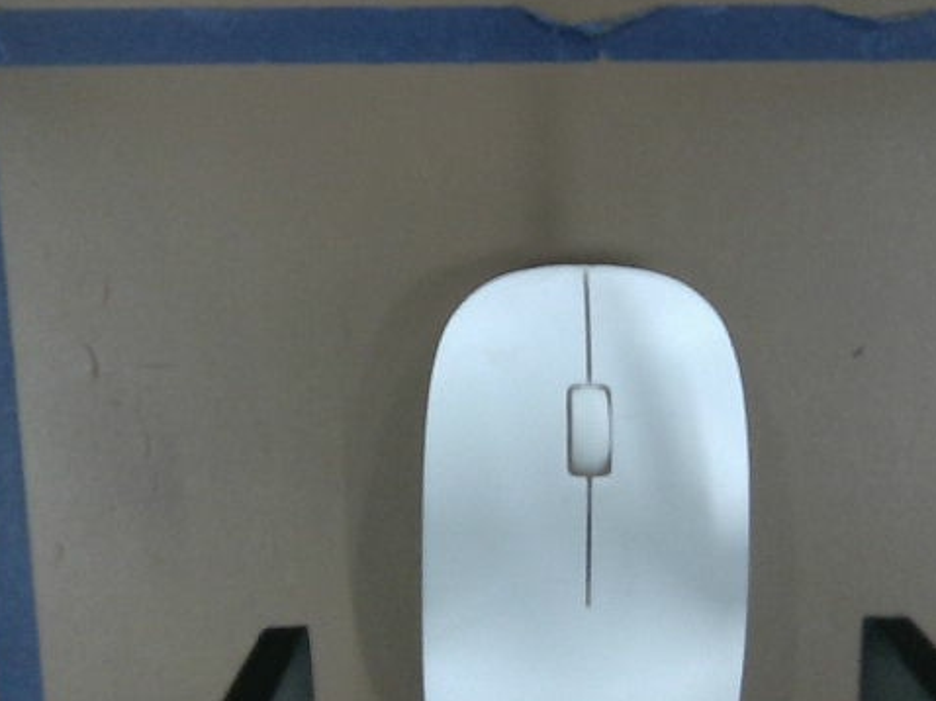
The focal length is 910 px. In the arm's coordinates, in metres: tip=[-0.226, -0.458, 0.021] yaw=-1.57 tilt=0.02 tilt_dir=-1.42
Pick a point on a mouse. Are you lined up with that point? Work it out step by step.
Mouse: at (584, 447)
Where the gripper would land: (577, 631)
Error right in the image ≈ 0.001 m
Error up in the image ≈ 0.034 m
Image right, in the arm's axes = (cos(yaw), sin(yaw)) = (cos(-1.57), sin(-1.57)) = (0.001, -1.000)
Image up, in the arm's axes = (-sin(yaw), cos(yaw)) = (1.000, 0.001)
Move = error right * image right + error up * image up = 0.001 * (0.001, -1.000) + 0.034 * (1.000, 0.001) = (0.034, -0.001) m
Goal = tip + move = (-0.226, -0.458) + (0.034, -0.001) = (-0.192, -0.459) m
Distance to move = sqrt(0.034^2 + (-0.001)^2) = 0.034 m
Lined up (within 0.02 m)? 0.034 >= 0.02, so no
